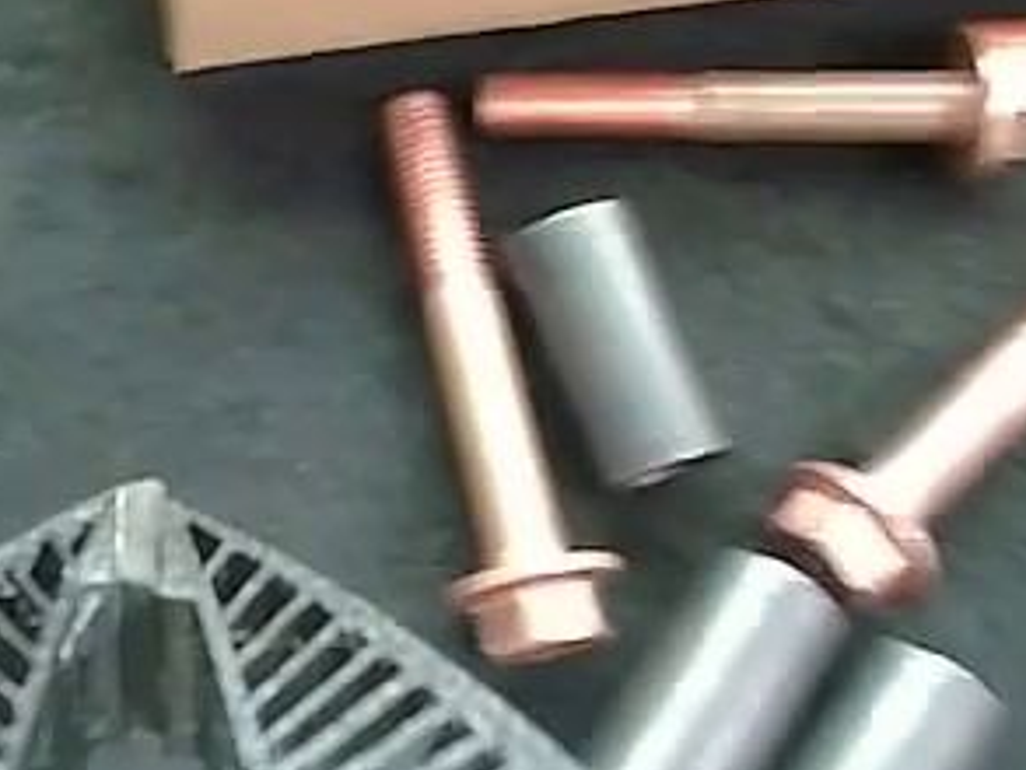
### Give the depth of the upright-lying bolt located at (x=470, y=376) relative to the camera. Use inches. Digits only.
7.9

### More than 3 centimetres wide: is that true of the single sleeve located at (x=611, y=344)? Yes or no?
no

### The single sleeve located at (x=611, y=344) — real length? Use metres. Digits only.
0.036

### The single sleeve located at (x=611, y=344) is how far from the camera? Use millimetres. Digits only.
202

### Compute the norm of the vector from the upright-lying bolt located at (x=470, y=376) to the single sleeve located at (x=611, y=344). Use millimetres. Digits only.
18

